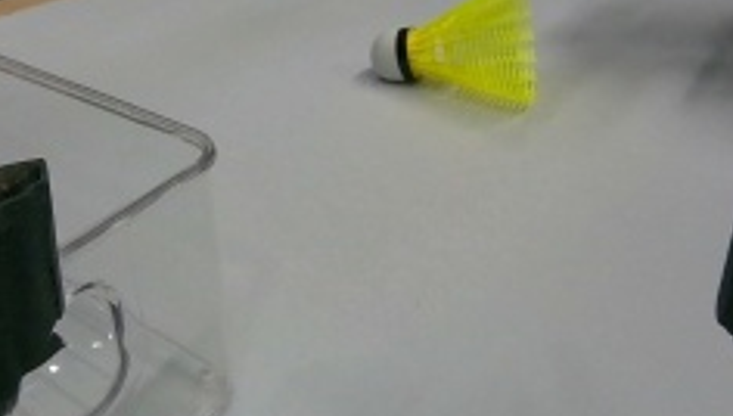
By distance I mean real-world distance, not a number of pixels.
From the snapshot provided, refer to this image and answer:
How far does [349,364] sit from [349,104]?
0.534 ft

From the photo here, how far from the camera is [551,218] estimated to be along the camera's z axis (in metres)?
0.260

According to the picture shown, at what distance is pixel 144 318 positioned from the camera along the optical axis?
0.137m

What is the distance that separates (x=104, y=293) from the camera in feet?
0.405

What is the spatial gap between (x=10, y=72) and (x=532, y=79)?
0.773 feet

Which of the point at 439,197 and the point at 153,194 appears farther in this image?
the point at 439,197

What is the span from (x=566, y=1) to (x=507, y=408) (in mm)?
351

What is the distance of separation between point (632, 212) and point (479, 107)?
9.5 cm

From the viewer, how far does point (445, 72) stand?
13.01 inches

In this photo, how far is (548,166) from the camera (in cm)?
29.0

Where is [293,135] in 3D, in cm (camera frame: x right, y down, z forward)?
(-3.3, -3.3, 30.3)

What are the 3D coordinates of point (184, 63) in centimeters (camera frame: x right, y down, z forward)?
(-10.1, -8.0, 36.5)

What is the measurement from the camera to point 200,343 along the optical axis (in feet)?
0.527

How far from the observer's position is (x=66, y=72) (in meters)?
0.351

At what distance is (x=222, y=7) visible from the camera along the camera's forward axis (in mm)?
436

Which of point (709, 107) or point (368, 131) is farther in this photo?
point (709, 107)

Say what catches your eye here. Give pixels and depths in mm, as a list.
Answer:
- shuttlecock [467,45]: 325 mm

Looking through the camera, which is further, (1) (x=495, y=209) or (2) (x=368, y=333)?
(1) (x=495, y=209)
